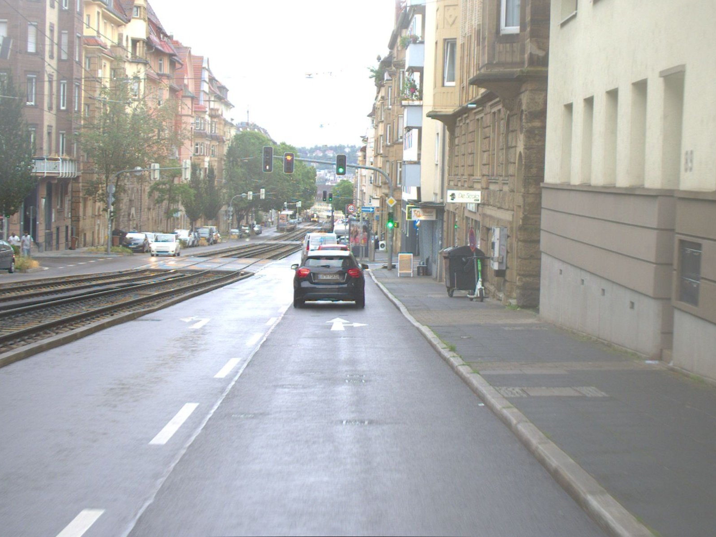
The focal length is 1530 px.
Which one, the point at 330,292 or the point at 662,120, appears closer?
the point at 662,120

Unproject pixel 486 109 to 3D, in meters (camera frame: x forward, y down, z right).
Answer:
(49.83, -5.11, 4.16)

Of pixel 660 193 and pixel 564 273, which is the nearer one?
pixel 660 193

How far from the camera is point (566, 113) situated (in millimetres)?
29199

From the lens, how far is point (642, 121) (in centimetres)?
2094

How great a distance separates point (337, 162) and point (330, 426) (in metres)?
65.8

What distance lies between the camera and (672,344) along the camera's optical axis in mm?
18905

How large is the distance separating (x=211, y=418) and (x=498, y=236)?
30259 mm

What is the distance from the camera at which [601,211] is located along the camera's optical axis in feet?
79.6

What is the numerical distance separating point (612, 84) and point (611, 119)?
554 millimetres

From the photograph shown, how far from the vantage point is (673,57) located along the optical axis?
62.8 ft

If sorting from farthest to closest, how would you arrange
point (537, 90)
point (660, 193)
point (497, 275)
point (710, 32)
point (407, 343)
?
point (497, 275) → point (537, 90) → point (407, 343) → point (660, 193) → point (710, 32)

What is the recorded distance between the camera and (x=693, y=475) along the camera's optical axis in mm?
9858

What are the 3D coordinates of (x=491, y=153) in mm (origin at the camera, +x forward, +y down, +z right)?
(48720, -3629, 4227)

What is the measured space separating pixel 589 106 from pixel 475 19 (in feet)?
103

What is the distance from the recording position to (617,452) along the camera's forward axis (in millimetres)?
10924

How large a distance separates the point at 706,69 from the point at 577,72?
10591 mm

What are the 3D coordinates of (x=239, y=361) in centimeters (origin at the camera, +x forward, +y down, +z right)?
(2013, 121, -156)

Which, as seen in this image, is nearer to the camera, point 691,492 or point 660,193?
point 691,492

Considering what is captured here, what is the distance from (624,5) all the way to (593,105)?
3.00 m

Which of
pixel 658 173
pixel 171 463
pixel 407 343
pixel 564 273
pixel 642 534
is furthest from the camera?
pixel 564 273

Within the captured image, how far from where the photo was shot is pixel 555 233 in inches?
1172

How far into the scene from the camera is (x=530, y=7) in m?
35.9
